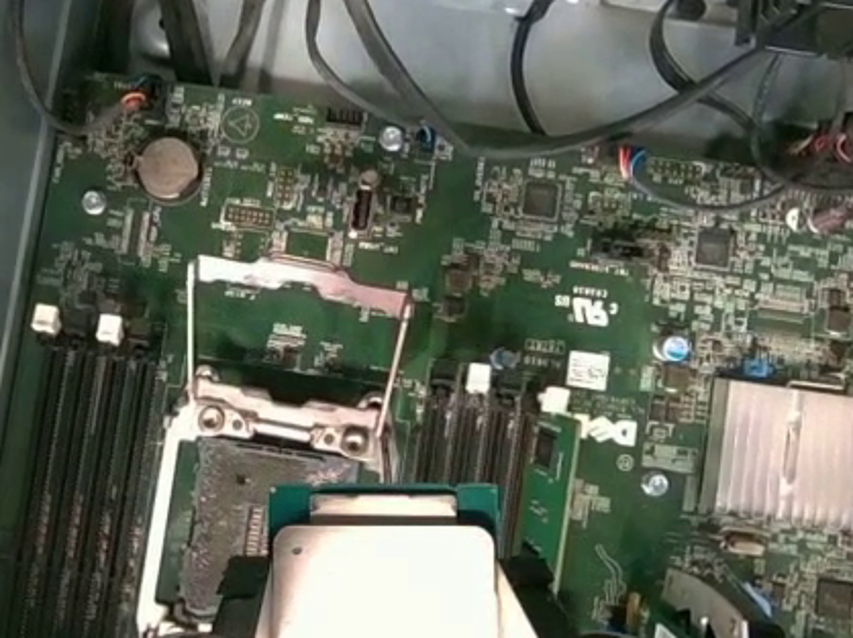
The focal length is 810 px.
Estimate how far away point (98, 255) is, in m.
0.269
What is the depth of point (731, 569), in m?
0.258
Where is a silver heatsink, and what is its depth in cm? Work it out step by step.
Pixel: (784, 449)
Edges: (776, 523), (793, 387)
Size in pixels = sqrt((793 - 776)^2 + (523 - 387)^2) = 137 px
True size ≈ 4.2 cm
Distance from the camera = focal length * true size / size in pixels = 810 * 4.2 / 137 = 24.8 cm
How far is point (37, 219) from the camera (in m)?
0.268
